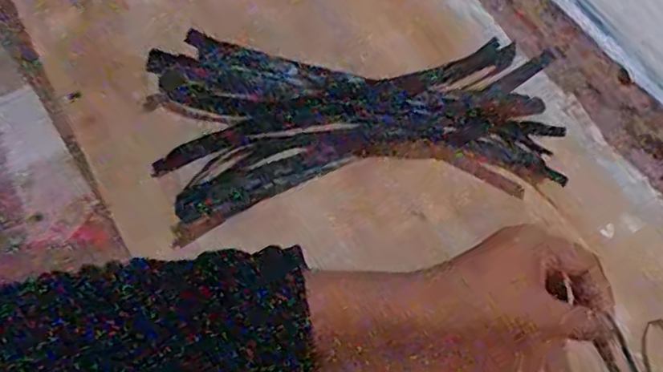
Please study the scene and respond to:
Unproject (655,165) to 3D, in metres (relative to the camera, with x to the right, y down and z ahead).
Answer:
(0.249, -0.016, 0.492)

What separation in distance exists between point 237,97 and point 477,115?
0.190 meters

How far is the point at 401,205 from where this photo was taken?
0.481 m

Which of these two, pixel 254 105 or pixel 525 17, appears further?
pixel 525 17

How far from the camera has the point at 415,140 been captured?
1.632 ft

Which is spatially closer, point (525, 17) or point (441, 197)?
point (441, 197)

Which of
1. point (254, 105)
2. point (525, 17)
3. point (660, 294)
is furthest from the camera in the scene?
point (525, 17)

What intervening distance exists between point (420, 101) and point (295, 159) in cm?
11.1

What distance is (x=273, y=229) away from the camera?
1.518 feet

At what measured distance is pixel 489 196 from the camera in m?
0.482

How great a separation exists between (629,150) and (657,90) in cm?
4.9

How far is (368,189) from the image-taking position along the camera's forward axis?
0.484 m

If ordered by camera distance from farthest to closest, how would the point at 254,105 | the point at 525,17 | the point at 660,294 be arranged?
the point at 525,17, the point at 254,105, the point at 660,294

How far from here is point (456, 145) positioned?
49.5 centimetres

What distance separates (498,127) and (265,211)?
19.1 cm

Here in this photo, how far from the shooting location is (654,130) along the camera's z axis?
1.611 ft

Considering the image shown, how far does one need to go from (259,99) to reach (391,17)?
0.192 metres

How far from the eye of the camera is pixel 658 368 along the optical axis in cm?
42.0

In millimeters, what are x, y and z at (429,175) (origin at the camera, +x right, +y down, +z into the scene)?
(74, -8, 488)

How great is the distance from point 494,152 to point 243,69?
0.677 feet

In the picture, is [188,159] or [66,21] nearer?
[188,159]

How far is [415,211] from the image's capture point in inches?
18.92

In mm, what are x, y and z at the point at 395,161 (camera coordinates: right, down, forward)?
(49, -19, 492)
